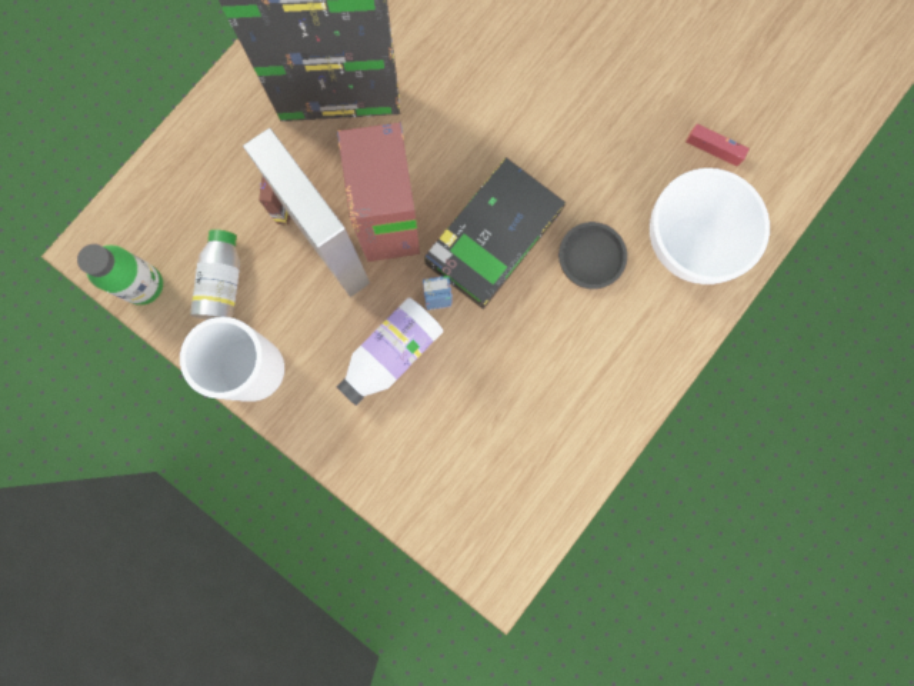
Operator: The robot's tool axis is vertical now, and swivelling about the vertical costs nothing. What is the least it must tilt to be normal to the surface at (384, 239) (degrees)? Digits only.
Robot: 90
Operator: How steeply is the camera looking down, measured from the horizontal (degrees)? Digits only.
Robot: 82
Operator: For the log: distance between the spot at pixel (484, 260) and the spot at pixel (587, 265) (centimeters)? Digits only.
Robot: 12.2
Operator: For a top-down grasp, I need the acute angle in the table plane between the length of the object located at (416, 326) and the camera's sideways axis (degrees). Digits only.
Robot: 47
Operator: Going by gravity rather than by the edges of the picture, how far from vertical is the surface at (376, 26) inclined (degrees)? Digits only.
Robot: 0
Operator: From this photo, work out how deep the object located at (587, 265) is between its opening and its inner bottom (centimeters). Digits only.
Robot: 1.1
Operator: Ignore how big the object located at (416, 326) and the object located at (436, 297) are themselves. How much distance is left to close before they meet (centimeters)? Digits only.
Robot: 0.8
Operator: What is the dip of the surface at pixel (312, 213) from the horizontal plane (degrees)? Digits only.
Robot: 0
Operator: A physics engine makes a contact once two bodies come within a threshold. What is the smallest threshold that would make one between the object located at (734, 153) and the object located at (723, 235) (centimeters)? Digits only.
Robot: 5.1
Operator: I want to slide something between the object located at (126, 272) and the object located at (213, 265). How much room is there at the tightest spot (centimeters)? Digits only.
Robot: 4.4
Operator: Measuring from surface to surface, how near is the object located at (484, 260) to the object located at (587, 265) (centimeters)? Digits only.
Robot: 2.0
